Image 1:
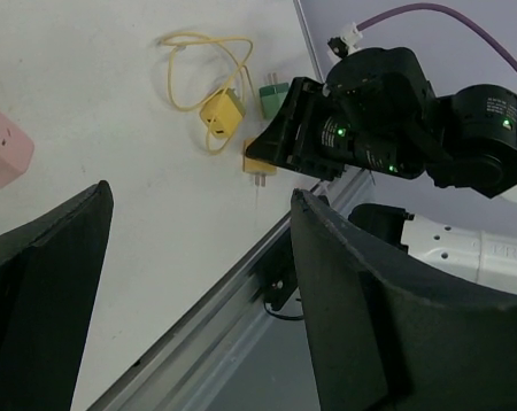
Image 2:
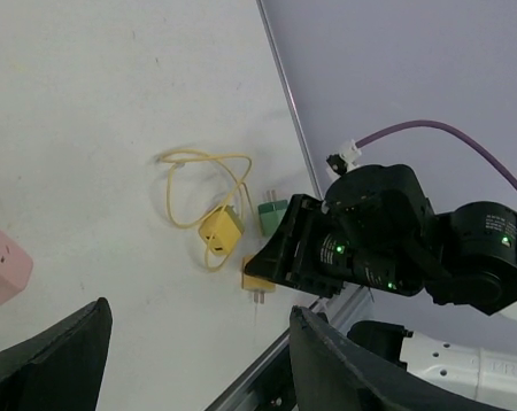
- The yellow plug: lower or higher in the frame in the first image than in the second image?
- Higher.
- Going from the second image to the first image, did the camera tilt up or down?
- Down.
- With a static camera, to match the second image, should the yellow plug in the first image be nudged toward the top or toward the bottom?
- Toward the bottom.
